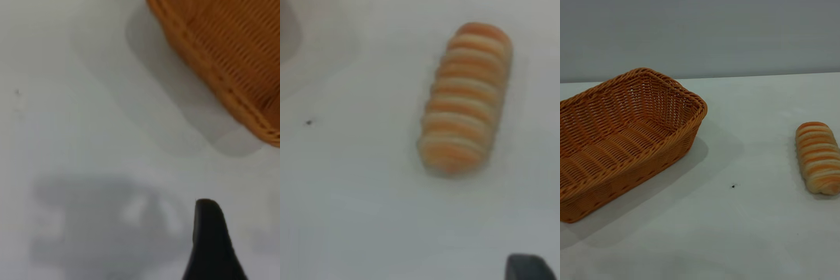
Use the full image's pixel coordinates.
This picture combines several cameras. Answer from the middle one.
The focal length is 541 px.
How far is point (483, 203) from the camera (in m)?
0.457
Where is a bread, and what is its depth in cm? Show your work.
Location: (465, 100)
Edge pixels: (430, 90), (502, 109)
Apparent size = sqrt((502 - 430)^2 + (109 - 90)^2) = 74 px
True size: about 6.4 cm
Distance = focal length * true size / apparent size = 541 * 6.4 / 74 = 46.8 cm
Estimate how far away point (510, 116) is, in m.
0.489
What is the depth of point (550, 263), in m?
0.428
